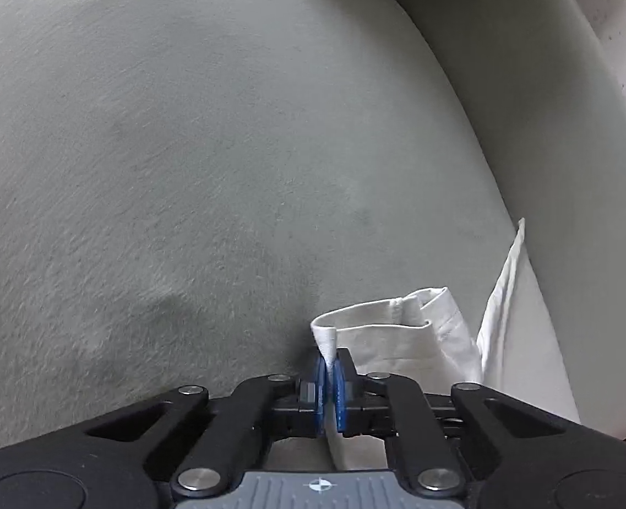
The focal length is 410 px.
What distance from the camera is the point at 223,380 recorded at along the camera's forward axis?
0.444 ft

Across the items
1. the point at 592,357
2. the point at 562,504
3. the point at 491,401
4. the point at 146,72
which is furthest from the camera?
the point at 592,357

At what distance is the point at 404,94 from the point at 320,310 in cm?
26.2

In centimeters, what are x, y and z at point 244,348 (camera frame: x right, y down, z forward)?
(-2.5, 3.4, 14.7)

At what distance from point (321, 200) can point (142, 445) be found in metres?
0.162

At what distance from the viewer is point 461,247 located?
34.4cm

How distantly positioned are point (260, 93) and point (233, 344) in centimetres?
13.2

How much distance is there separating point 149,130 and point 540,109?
543 millimetres

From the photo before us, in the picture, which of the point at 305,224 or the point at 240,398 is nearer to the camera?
the point at 240,398

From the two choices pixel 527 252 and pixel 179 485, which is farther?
pixel 527 252

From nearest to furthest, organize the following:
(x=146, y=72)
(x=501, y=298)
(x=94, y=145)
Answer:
(x=94, y=145) < (x=146, y=72) < (x=501, y=298)

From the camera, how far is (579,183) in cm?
50.1

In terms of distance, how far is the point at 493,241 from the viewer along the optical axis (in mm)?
415

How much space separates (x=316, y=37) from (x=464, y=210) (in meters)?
0.210

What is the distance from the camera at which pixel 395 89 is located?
350mm

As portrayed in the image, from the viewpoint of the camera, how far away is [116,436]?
7.9cm

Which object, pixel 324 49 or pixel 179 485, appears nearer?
pixel 179 485

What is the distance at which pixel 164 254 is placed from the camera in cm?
13.5

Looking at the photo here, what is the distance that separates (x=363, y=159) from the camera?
265 mm

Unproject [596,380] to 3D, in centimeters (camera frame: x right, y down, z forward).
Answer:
(46.5, 20.5, 54.0)

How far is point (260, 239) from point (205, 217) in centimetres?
2.8

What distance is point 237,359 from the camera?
14.3 cm

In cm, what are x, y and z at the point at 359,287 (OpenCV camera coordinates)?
(2.4, 1.7, 21.4)
